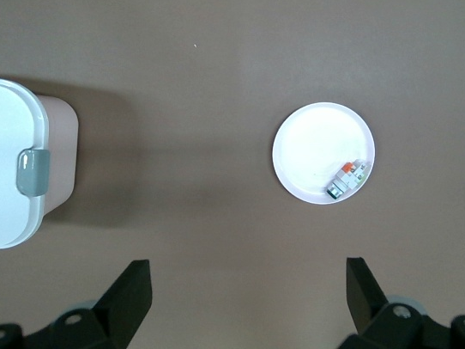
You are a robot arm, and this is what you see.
offset fingertips→the white lid @ (21, 127), gripper frame, all three axes

32.3 cm to the left, 4.9 cm up, 29.2 cm forward.

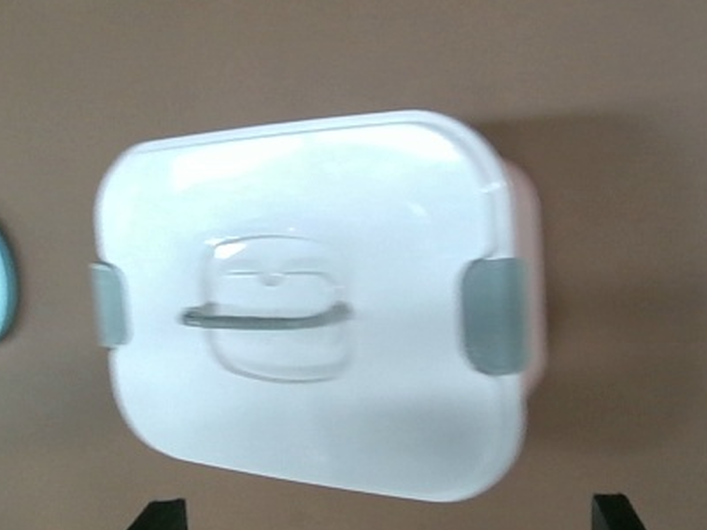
offset fingertips→the white lid @ (311, 288), gripper frame, all three axes

6.6 cm to the left, 0.9 cm up, 28.0 cm forward.

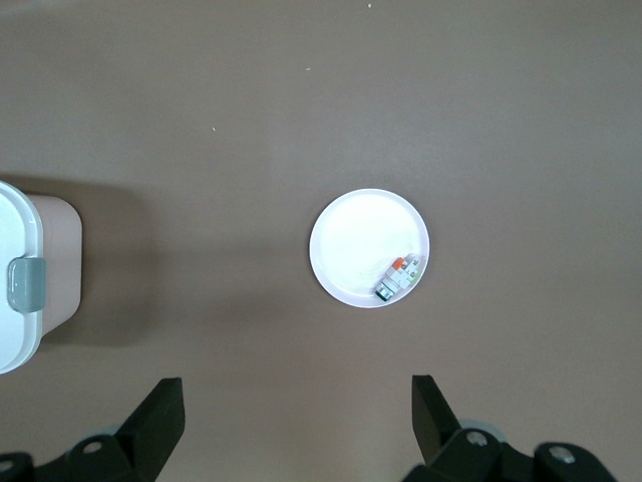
offset fingertips→the white lid @ (21, 225), gripper frame, all three axes

33.7 cm to the left, 4.6 cm up, 29.3 cm forward.

